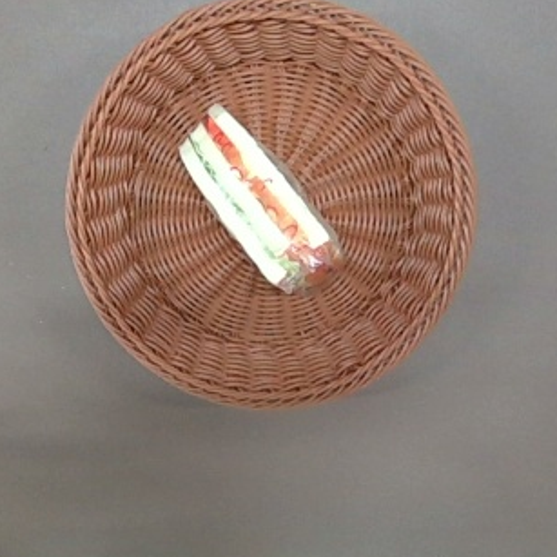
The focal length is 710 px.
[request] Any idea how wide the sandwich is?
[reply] Approximately 2.1in.
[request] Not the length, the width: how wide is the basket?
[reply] Around 11.5in, I'd say.
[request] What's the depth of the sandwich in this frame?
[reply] Approximately 18.1in.
